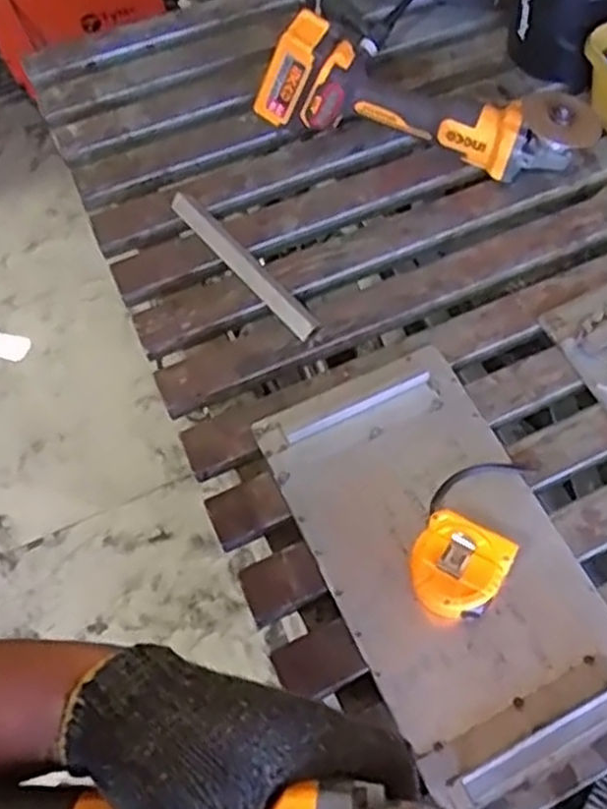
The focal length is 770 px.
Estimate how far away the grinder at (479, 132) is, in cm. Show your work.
Edges: (269, 60), (571, 161)
Actual size ≈ 36.2 cm
Apparent size = √((571 - 269)² + (161 - 60)²) = 318 px
Depth = focal length · actual size / apparent size = 770 · 36.2 / 318 = 87.7 cm
